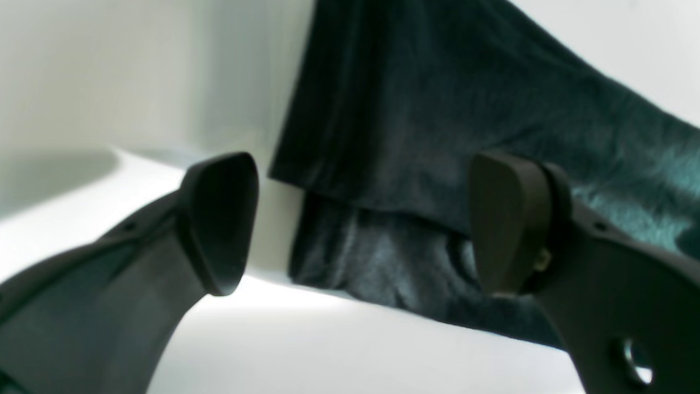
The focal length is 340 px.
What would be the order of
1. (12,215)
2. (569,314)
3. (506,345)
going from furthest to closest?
(506,345)
(12,215)
(569,314)

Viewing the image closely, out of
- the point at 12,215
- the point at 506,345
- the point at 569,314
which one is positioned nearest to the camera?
the point at 569,314

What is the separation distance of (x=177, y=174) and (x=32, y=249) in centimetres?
5.2

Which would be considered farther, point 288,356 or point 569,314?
point 288,356

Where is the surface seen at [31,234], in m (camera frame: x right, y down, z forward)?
(-0.109, 0.013, 0.121)

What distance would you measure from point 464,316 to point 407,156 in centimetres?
9.0

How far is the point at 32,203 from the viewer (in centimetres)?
12.1

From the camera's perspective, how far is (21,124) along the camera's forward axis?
12.1cm

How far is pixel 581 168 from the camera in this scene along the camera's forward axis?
0.179 meters

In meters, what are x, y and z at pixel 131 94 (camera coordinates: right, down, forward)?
(-0.082, -0.039, 0.131)

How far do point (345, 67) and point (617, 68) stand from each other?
18.5 cm

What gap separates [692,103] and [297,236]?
0.952 ft

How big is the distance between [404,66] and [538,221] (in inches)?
3.65

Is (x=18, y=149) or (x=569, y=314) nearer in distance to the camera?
(x=569, y=314)

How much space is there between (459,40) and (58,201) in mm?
169

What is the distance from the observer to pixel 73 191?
0.125 metres

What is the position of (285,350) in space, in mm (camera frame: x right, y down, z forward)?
(-26, 64, 142)

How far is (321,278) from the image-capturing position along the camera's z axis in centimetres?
14.4

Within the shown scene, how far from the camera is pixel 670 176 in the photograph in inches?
8.05

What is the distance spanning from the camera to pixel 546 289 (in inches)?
3.04

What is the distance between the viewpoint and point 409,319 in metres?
0.157

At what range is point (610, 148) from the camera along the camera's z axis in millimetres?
188
